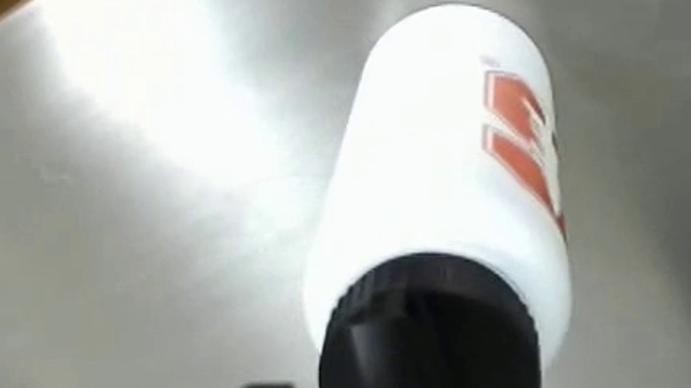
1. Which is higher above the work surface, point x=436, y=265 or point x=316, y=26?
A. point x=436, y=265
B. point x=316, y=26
A
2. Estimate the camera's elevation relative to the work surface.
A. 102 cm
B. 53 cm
B
